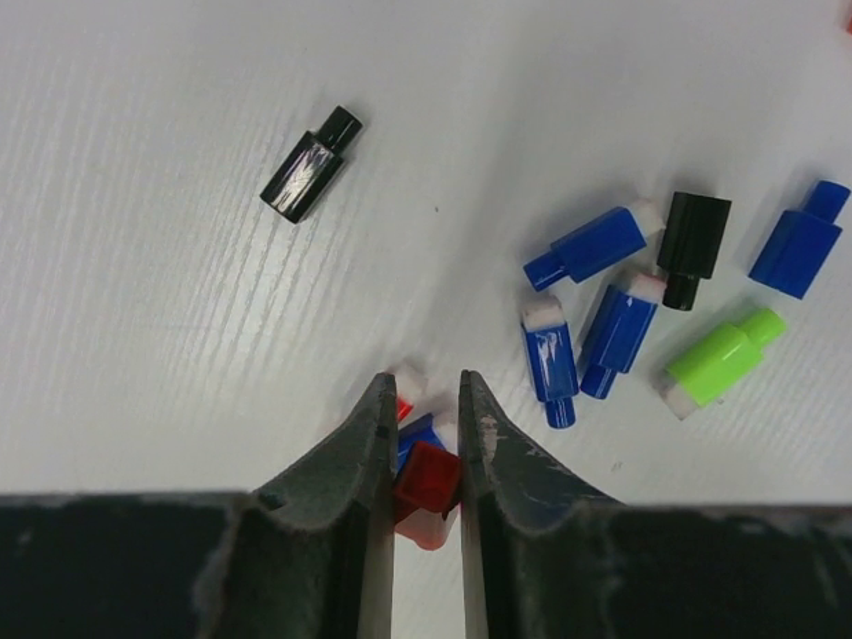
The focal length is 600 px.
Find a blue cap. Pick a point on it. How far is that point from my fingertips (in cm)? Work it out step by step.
Where the fingertips would meet: pixel (429, 384), depth: about 14.9 cm
Blue cap: pixel (807, 233), depth: about 16.7 cm
Ahead = object depth - fingertip depth = 16.7 - 14.9 = 1.8 cm
Right of the fingertips: about 10.6 cm
Down from the fingertips: about -4.0 cm
Total distance = sqrt(ahead^2 + right^2 + down^2) = sqrt(1.8^2 + 10.6^2 + (-4.0)^2) = 11.5 cm
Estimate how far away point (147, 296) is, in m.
0.182
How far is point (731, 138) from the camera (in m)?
0.170
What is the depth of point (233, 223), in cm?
17.6
